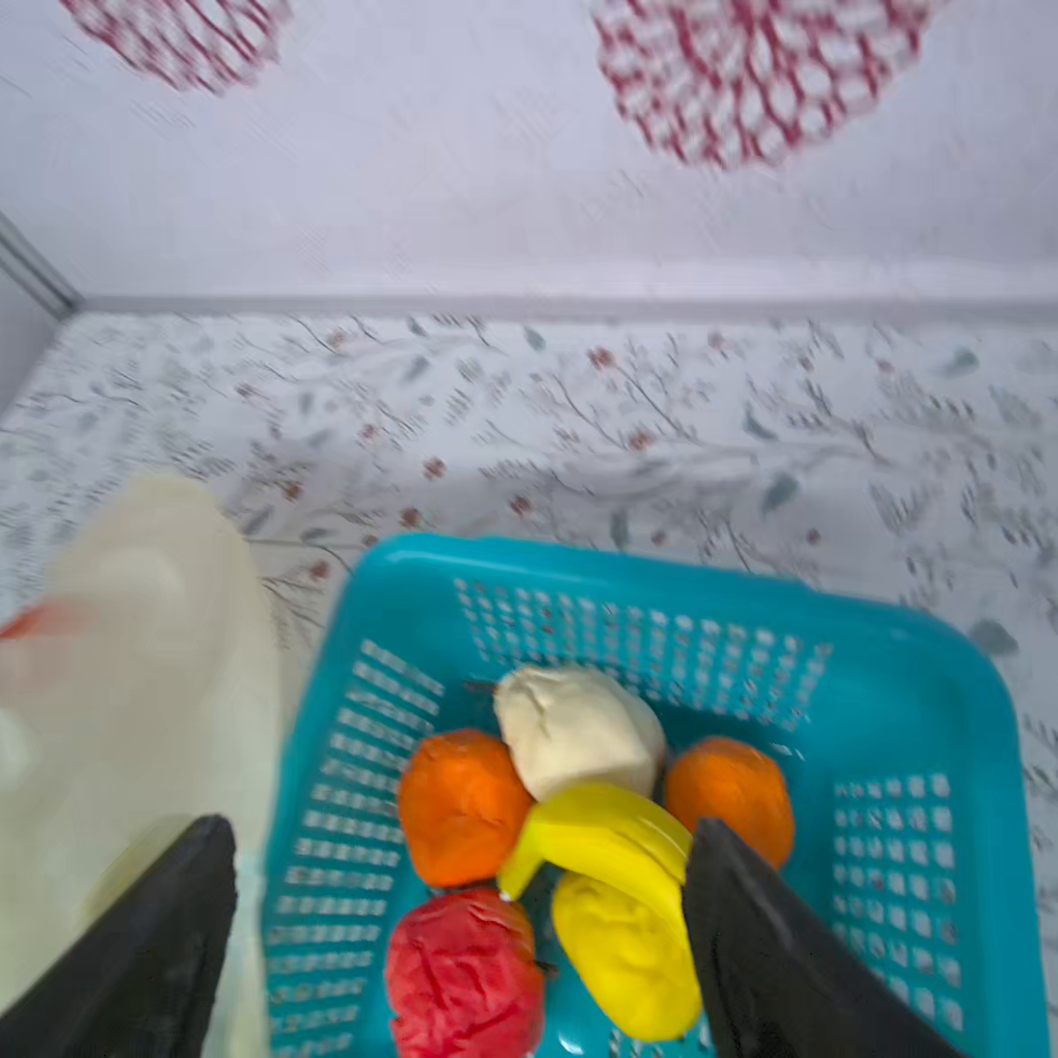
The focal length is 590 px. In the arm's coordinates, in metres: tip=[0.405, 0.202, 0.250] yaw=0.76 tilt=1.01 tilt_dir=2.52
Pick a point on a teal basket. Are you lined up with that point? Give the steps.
Teal basket: at (846, 685)
Going straight down, the gripper lands at: (576, 861)
Offset right in the image ≈ 0.116 m
Offset up in the image ≈ 0.060 m
Image right, in the arm's axes = (cos(yaw), sin(yaw)) = (cos(0.76), sin(0.76)) = (0.725, 0.689)
Image up, in the arm's axes = (-sin(yaw), cos(yaw)) = (-0.689, 0.725)
Move = offset right * image right + offset up * image up = 0.116 * (0.725, 0.689) + 0.060 * (-0.689, 0.725) = (0.043, 0.123) m
New position = tip + move = (0.405, 0.202) + (0.043, 0.123) = (0.448, 0.325) m
Distance to move = sqrt(0.043^2 + 0.123^2) = 0.130 m
Lined up (within 0.02 m)? 0.130 >= 0.02, so no
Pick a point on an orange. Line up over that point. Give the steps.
Orange: at (723, 777)
Going straight down, the gripper lands at: (576, 861)
Offset right in the image ≈ 0.062 m
Offset up in the image ≈ 0.031 m
Image right, in the arm's axes = (cos(yaw), sin(yaw)) = (cos(0.76), sin(0.76)) = (0.725, 0.689)
Image up, in the arm's axes = (-sin(yaw), cos(yaw)) = (-0.689, 0.725)
Move = offset right * image right + offset up * image up = 0.062 * (0.725, 0.689) + 0.031 * (-0.689, 0.725) = (0.024, 0.065) m
New position = tip + move = (0.405, 0.202) + (0.024, 0.065) = (0.429, 0.267) m
Distance to move = sqrt(0.024^2 + 0.065^2) = 0.069 m
Lined up before the move (within 0.02 m)? 0.069 >= 0.02, so no
